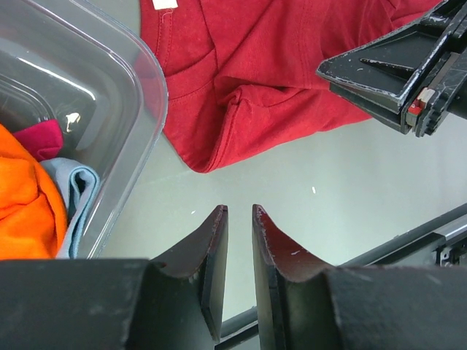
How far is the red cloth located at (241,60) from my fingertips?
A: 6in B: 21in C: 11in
A
